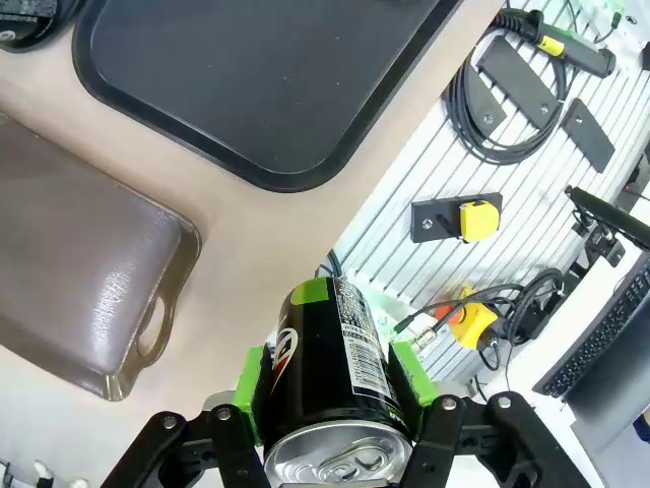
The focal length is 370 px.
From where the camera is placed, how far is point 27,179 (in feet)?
0.845

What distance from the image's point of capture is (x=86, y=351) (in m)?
0.367

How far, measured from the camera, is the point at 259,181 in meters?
0.306

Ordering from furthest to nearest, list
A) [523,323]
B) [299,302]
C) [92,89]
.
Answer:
1. [523,323]
2. [92,89]
3. [299,302]

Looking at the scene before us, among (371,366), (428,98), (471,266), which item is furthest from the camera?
(471,266)

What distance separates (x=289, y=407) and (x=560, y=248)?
0.705 m

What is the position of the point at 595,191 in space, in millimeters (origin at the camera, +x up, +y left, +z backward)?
(139, -517, -581)

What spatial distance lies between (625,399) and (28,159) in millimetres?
1150

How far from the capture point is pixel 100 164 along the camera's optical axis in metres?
0.273

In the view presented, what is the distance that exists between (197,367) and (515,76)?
0.578 m

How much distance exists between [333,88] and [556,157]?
451mm

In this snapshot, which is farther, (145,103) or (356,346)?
(145,103)

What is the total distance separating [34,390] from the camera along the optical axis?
1.261 ft

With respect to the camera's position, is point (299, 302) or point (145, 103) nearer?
point (299, 302)

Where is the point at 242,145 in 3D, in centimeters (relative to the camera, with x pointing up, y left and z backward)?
(9.9, 7.6, -29.4)

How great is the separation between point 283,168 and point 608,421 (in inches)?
36.60

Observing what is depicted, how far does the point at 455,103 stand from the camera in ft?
1.430

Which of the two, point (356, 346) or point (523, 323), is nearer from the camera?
point (356, 346)

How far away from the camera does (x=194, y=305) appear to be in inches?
14.42

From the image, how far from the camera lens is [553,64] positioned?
43.7cm

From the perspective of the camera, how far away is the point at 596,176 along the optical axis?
564 millimetres

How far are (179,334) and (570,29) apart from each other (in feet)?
2.342

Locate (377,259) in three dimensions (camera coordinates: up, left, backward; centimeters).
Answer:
(0.4, -6.8, -54.8)
